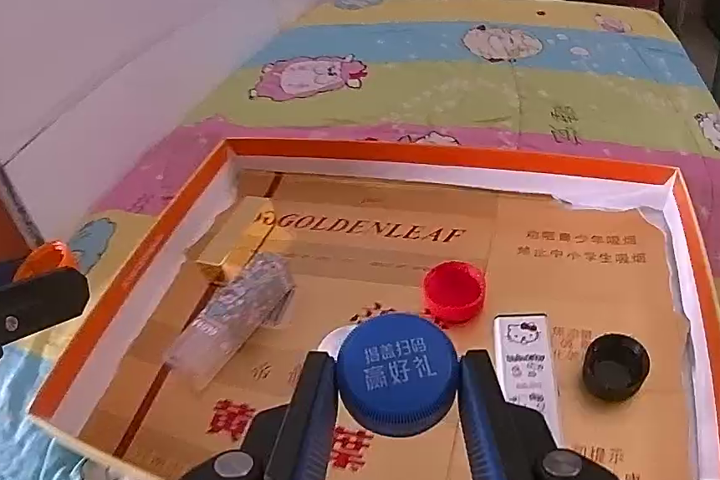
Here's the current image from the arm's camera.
A lid slides in horizontally and hides the black cap at <613, 366> only after hiding the red cap at <454, 289>. From which side of the image does it enter: right or left?
Answer: Left.
If the picture were mirrored horizontally, on which side of the red cap at <454, 289> would the black cap at <613, 366> show up, left or right?
Answer: Left.
After rotating the image 180 degrees, would the black cap at <613, 366> be shown lower than the red cap at <454, 289>?
Answer: No.
A list sorted from nearest to farthest from the camera puts the red cap at <454, 289> before the blue cap at <398, 373>. Is that order correct or wrong?
Answer: Wrong.
